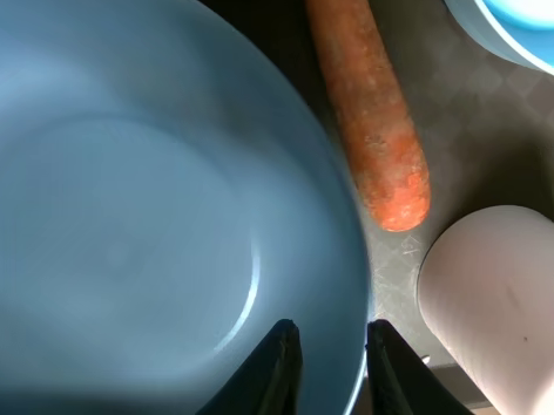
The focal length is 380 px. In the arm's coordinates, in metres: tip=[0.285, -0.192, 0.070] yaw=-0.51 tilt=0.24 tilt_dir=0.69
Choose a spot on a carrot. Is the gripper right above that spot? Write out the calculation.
Carrot: pixel (377, 129)
Spot straight below the gripper: (312, 259)
Gap right in the image: about 0.021 m
Gap up in the image: about 0.050 m
Image right, in the arm's axes = (cos(yaw), sin(yaw)) = (cos(-0.51), sin(-0.51)) = (0.873, -0.488)
Image up, in the arm's axes = (-sin(yaw), cos(yaw)) = (0.488, 0.873)
Move = gap right * image right + gap up * image up = 0.021 * (0.873, -0.488) + 0.050 * (0.488, 0.873) = (0.043, 0.033) m
New position = tip + move = (0.285, -0.192) + (0.043, 0.033) = (0.328, -0.159) m
Distance to move = sqrt(0.043^2 + 0.033^2) = 0.054 m
Lined up (within 0.02 m)? 0.054 >= 0.02, so no
